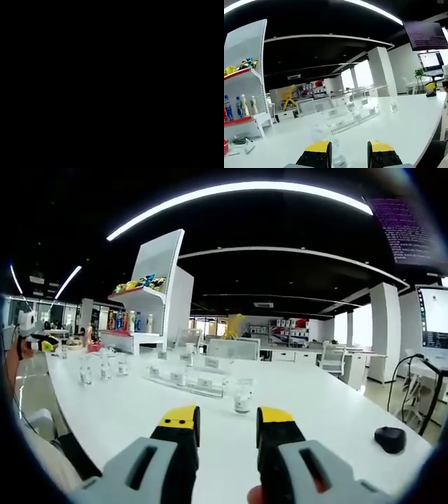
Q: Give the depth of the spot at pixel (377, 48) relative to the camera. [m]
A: 4.45 metres
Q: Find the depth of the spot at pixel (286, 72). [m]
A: 5.00 metres
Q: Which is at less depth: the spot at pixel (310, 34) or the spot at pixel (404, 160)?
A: The spot at pixel (404, 160)
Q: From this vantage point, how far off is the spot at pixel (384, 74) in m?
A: 4.35 metres
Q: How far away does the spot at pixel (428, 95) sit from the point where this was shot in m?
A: 0.58 metres
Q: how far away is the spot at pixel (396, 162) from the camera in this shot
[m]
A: 0.05 metres
